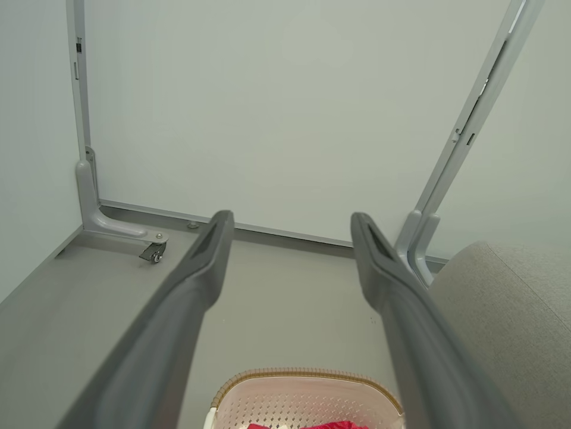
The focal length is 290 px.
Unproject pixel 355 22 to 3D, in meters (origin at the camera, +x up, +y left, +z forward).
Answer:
(0.441, -0.161, 0.649)

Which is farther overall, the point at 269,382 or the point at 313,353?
the point at 313,353

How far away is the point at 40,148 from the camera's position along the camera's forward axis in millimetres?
527

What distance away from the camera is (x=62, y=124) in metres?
0.575

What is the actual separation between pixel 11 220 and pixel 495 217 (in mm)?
1244

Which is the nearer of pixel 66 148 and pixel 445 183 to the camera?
pixel 66 148

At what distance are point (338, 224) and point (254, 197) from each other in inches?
11.02

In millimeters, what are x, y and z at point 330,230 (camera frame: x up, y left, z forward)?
(-52, -145, 937)

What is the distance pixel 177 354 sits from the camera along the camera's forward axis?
0.067m

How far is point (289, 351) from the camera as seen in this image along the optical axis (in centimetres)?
66.6

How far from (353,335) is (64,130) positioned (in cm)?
81.2

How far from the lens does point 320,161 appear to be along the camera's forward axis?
81.8cm

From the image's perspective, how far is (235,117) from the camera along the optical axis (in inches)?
29.37

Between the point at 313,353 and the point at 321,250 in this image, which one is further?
the point at 321,250

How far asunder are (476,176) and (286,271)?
25.05 inches

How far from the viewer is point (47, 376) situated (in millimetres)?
513

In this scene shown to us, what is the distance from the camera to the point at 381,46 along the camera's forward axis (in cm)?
67.7

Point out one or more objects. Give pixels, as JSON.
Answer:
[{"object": "red clothing", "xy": [333, 425]}]
